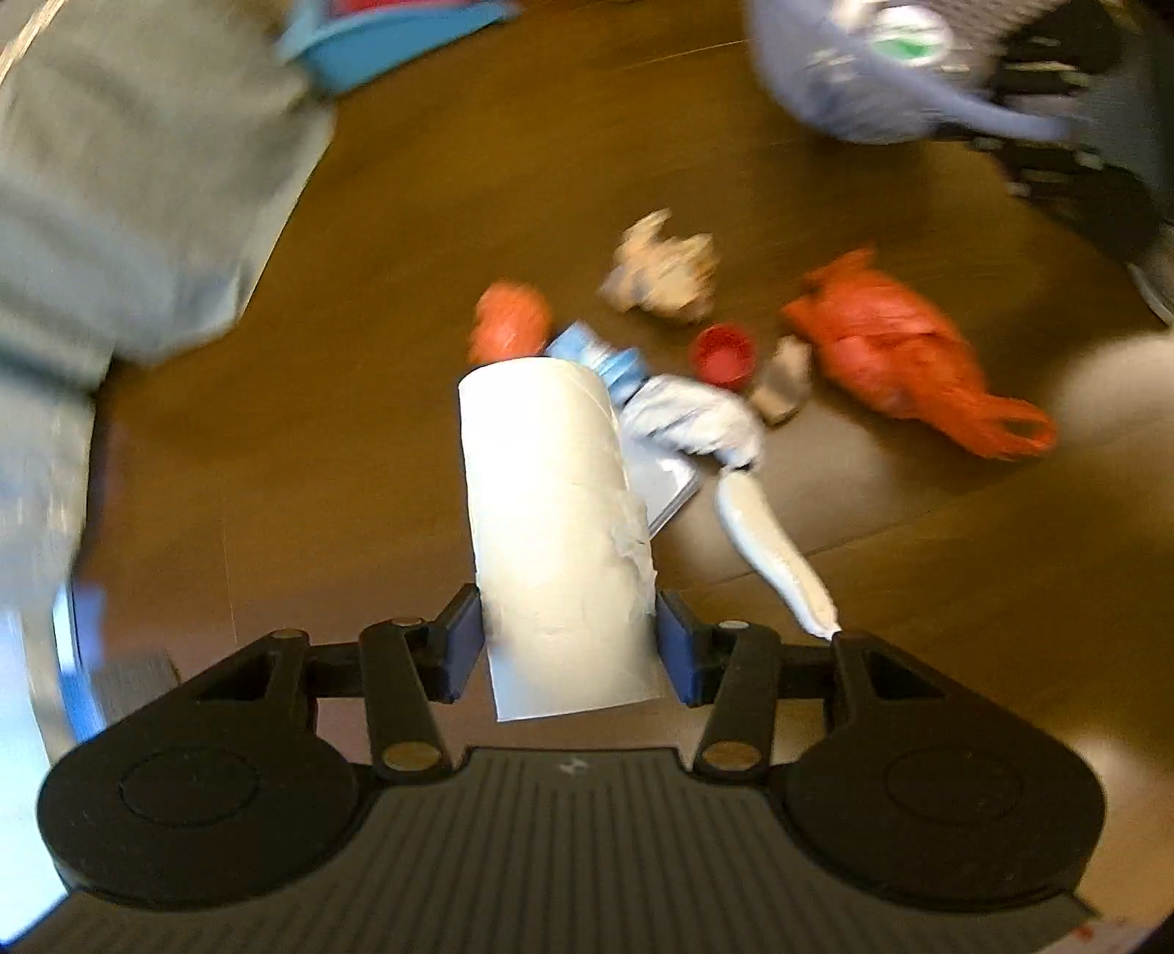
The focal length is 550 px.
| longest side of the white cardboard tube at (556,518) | 3.7 in. |
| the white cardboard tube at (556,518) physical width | 1.8 in. |
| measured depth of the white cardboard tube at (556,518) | 5.3 in. |
